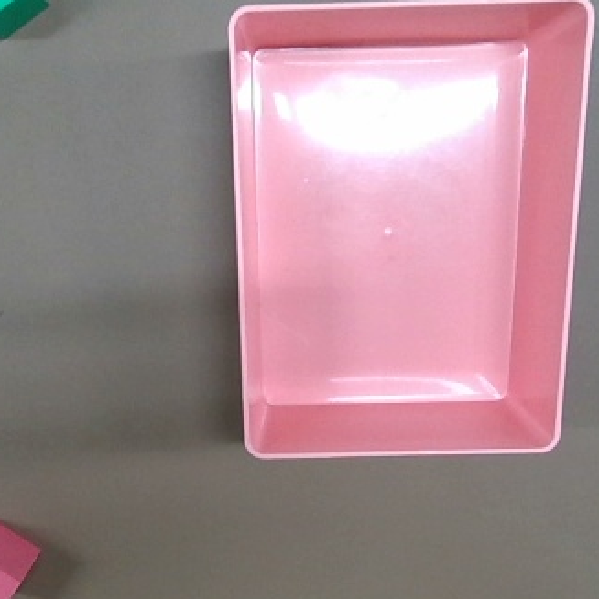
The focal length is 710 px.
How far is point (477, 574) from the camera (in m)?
0.69
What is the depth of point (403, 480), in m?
0.66
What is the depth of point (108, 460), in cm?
66.2
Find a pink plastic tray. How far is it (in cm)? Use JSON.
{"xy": [411, 132], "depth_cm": 57.6}
